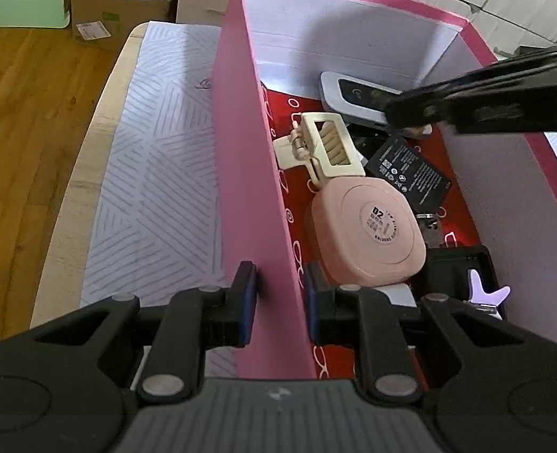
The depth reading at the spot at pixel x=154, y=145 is 0.27 m.
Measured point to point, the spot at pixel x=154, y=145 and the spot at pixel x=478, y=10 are 1.11 m apart.
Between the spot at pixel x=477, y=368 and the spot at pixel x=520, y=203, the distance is 0.24 m.
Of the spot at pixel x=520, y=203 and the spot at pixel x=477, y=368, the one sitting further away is the spot at pixel x=520, y=203.
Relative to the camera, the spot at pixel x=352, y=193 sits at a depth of 0.25 m.
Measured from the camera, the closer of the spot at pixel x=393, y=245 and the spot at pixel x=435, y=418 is the spot at pixel x=435, y=418.
